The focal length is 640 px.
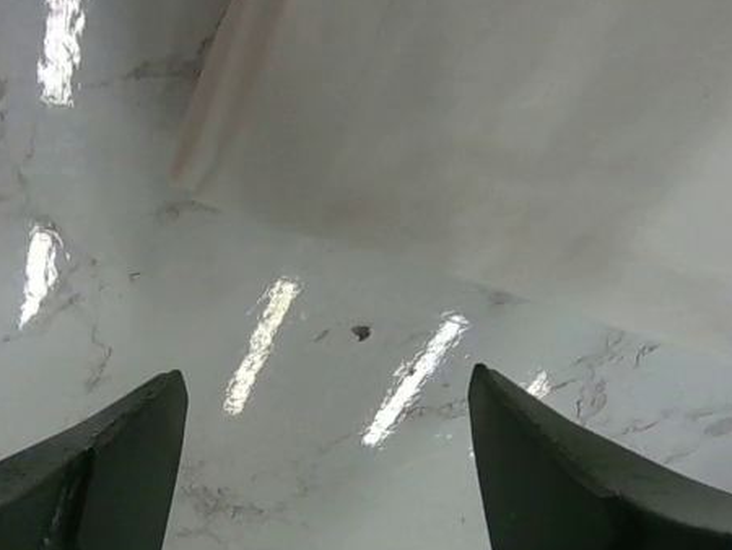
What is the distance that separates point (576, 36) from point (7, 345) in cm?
16.4

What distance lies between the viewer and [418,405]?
21.8 cm

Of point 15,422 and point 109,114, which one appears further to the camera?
point 15,422

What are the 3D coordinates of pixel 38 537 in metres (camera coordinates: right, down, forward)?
(-0.039, 0.031, 0.072)

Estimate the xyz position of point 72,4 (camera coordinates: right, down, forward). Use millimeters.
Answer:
(-55, -50, 118)

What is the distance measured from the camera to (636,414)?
0.241m

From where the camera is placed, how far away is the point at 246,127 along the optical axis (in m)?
0.140

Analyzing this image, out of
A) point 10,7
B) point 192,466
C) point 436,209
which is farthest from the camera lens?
point 192,466

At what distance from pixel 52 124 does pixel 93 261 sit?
3.8cm

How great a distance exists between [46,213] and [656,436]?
0.232m

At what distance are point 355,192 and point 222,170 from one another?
3.2 centimetres

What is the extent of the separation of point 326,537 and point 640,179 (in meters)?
0.198

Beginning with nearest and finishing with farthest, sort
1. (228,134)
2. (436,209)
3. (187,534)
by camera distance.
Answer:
(228,134) → (436,209) → (187,534)

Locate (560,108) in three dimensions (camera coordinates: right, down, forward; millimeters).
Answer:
(44, -38, 148)

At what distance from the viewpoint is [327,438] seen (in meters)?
0.223

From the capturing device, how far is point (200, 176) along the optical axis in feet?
0.478

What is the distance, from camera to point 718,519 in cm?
6.7

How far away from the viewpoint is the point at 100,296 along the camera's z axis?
165 mm

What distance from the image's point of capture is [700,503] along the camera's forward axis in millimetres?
75

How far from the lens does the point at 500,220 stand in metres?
0.168

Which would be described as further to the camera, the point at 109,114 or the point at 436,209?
the point at 436,209

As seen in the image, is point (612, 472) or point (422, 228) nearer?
point (612, 472)

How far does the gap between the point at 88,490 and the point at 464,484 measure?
19.7cm
